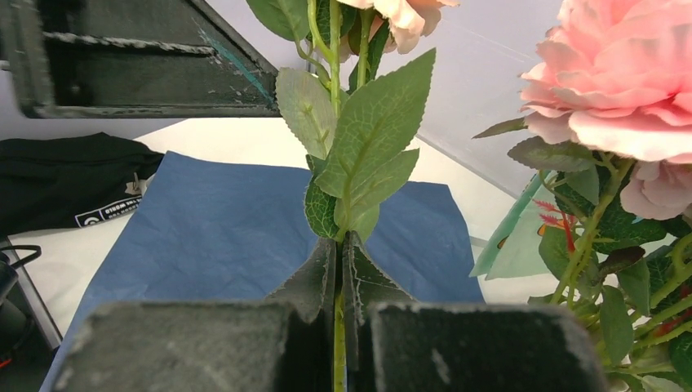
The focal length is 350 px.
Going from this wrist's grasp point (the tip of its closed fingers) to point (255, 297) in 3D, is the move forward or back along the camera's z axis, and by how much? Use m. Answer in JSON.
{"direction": "forward", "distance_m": 0.335}

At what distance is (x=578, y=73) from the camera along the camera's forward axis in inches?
3.78

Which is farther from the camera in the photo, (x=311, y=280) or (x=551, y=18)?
(x=551, y=18)

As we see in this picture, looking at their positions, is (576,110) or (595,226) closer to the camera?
(576,110)

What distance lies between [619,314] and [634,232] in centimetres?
6.1

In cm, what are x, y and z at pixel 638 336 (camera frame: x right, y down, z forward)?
(15.9, 7.5, 18.8)

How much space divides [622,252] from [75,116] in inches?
8.97

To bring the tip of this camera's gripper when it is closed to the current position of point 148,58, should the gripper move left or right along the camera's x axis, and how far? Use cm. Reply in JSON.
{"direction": "left", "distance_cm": 6.6}

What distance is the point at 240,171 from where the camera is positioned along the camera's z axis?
649 millimetres

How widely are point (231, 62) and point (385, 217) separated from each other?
1.660ft

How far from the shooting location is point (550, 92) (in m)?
0.105

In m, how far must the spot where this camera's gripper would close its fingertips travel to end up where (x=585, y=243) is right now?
0.125

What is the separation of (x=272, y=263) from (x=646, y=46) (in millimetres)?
495

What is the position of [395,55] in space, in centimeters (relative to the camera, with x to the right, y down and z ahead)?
(11.4, -31.6, 78.2)

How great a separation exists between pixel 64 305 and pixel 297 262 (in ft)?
0.990

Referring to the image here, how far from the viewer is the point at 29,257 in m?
0.433

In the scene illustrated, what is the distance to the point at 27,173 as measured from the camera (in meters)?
0.510

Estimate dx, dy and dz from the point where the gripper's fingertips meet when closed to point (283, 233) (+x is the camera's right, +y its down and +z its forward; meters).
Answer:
(-0.095, 0.042, 0.415)

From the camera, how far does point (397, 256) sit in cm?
56.2

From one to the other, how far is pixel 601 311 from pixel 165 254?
50.3cm

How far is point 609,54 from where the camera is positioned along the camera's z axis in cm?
9.1

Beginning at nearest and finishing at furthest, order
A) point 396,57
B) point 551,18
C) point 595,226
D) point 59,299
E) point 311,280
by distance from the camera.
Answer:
point 311,280 → point 595,226 → point 59,299 → point 551,18 → point 396,57

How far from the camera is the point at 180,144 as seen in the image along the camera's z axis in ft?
2.231

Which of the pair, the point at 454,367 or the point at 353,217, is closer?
the point at 454,367

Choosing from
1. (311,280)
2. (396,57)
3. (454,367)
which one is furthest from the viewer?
(396,57)

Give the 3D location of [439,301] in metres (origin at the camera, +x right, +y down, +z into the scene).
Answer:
(0.139, 0.152, 0.512)

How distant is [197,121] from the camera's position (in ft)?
2.412
